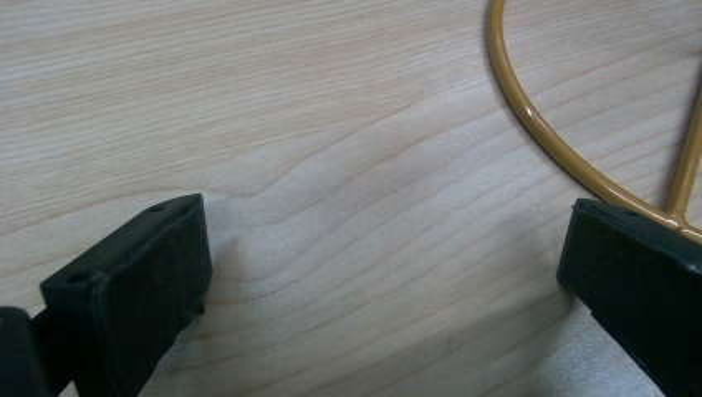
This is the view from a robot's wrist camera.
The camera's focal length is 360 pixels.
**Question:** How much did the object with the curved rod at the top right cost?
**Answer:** I can't tell from the photo how much it cost.

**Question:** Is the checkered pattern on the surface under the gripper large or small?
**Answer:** The surface isn't checkered; it has a light wood-grain pattern.

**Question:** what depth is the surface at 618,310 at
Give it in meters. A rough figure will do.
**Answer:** around 0.07m

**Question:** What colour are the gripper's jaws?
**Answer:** The gripper's jaws are black.

